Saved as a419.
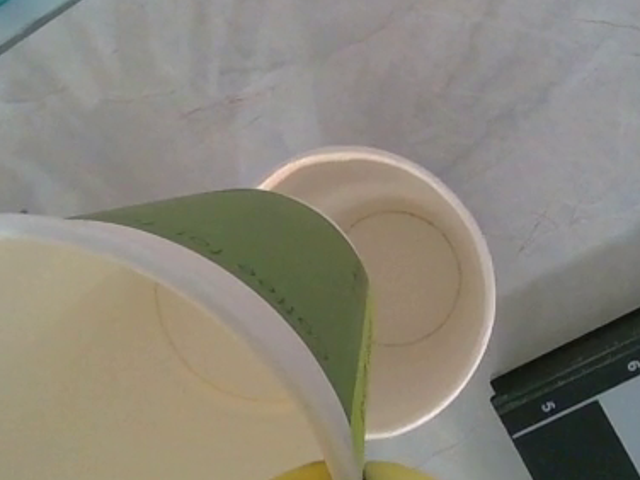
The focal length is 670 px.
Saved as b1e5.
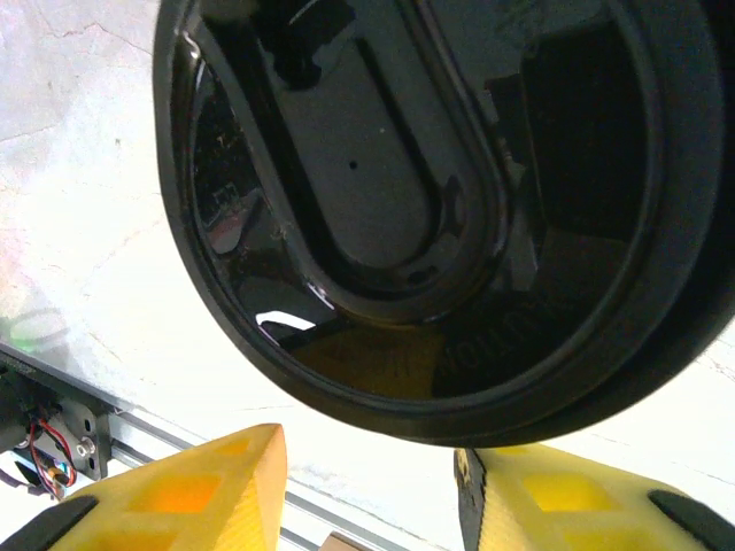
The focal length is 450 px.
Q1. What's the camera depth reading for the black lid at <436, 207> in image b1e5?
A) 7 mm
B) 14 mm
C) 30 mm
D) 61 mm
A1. D)

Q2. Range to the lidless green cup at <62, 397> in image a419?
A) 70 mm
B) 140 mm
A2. B)

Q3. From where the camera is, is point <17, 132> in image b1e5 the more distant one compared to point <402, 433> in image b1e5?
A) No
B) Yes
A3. B)

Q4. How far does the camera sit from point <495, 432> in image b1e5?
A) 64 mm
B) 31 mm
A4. A)

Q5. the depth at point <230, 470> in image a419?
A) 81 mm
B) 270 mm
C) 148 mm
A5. C)

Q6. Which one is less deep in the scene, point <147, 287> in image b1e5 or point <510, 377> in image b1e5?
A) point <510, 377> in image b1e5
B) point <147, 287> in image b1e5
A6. A)

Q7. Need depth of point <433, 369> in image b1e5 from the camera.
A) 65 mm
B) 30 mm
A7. A)

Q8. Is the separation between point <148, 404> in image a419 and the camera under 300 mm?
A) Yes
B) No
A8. A)

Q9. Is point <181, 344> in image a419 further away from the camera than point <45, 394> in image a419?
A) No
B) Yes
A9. B)

